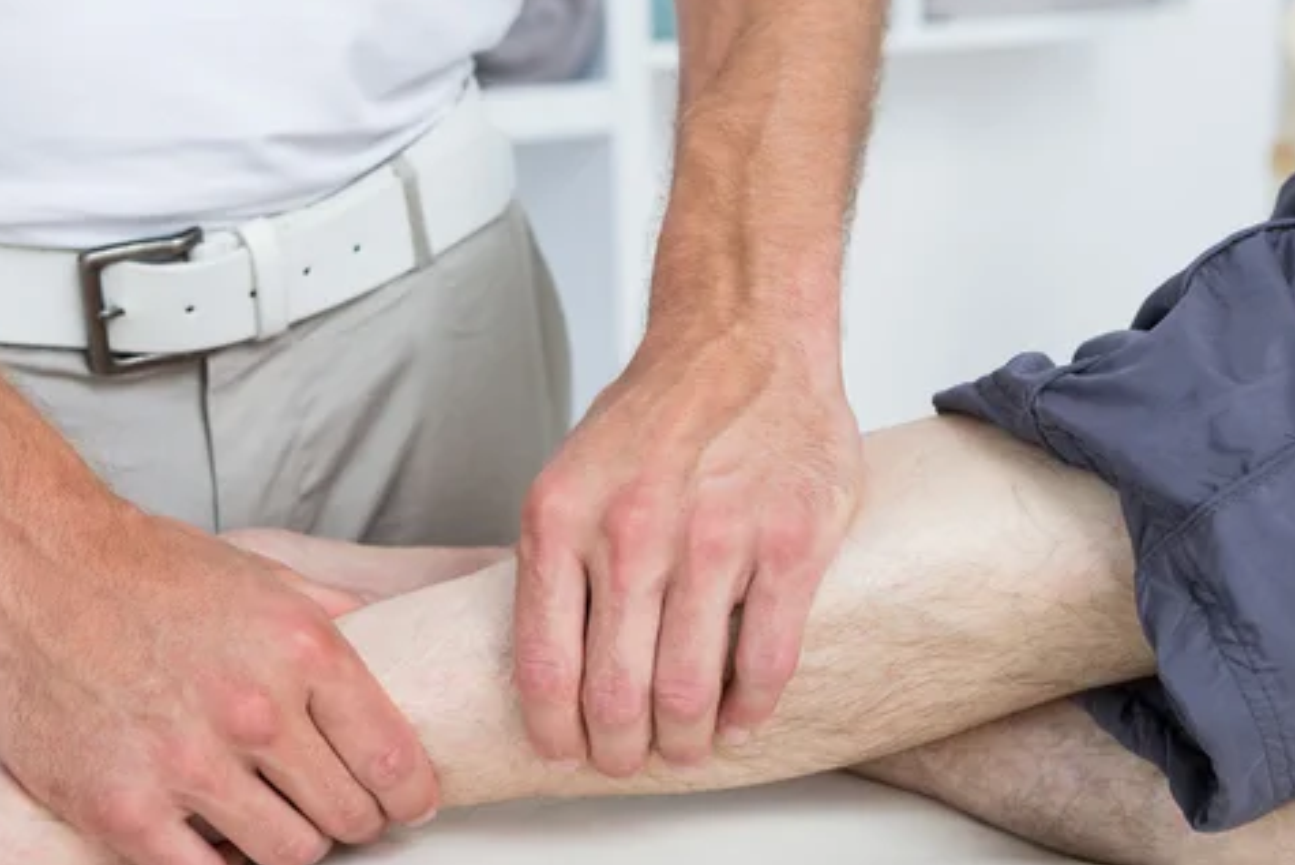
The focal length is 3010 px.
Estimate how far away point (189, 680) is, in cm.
92.3
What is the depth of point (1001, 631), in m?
0.962
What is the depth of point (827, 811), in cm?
99.8
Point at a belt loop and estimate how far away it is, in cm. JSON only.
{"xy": [268, 276], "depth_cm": 112.6}
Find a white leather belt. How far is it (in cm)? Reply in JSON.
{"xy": [222, 263], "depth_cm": 111.4}
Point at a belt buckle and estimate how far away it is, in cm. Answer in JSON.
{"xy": [113, 312], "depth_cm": 110.6}
